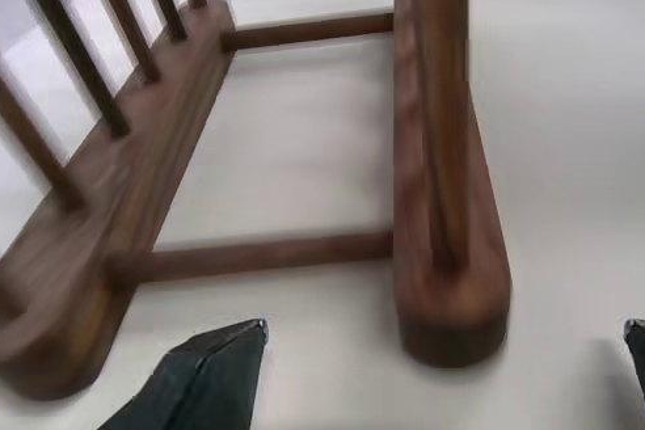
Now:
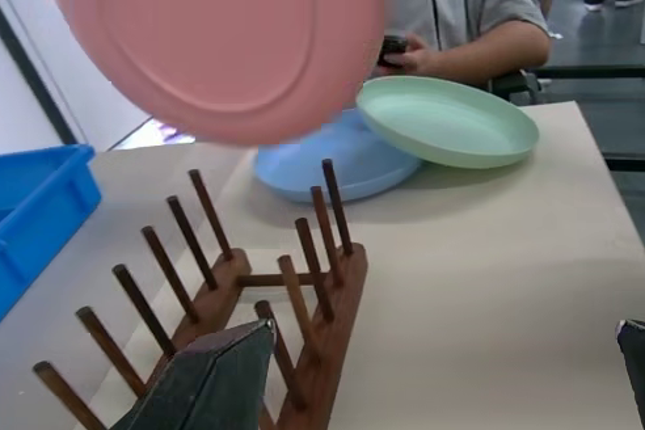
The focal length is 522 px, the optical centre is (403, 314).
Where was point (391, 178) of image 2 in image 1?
out of view
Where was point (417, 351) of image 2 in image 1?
hidden
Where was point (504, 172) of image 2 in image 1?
out of view
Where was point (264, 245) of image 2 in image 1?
hidden
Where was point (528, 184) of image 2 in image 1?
out of view
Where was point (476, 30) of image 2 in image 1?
out of view
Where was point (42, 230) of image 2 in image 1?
out of view
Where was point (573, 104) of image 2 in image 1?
out of view
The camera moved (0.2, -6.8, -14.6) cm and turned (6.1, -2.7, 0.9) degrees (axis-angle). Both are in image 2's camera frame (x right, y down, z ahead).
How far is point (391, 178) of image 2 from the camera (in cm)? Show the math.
In image 1: out of view, so can't triangulate
Depth by eye ≈ 50.3 cm
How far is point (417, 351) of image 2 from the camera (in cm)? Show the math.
In image 1: hidden, so can't triangulate
Depth by eye ≈ 34.3 cm
